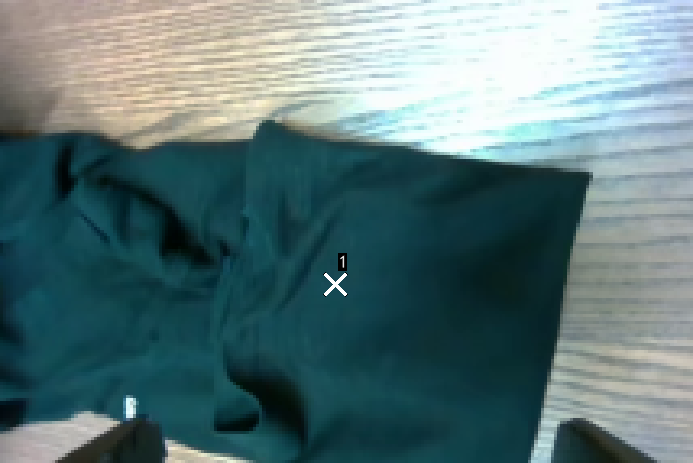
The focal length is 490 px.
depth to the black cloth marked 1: 24.9 centimetres
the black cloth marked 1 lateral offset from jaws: Left 1.3 centimetres
